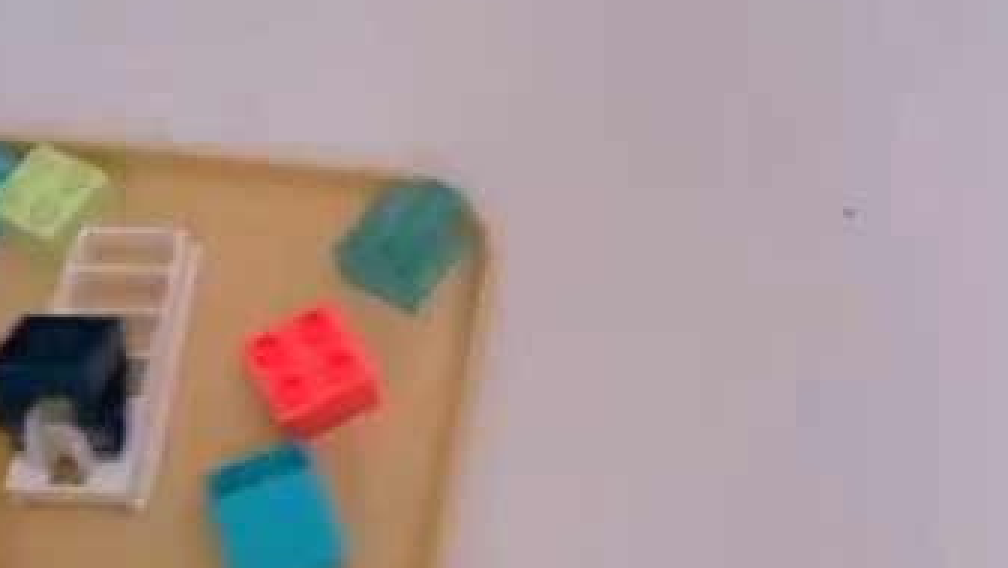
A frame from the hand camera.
**Measured horizontally, which is nearer the right border of the photo: the red brick seen at (312, 372) or the dark blue block seen at (58, 375)?**
the red brick

**In the camera image, which way should you move to go from the red brick seen at (312, 372) toward the dark blue block seen at (58, 375), right or left?**
left

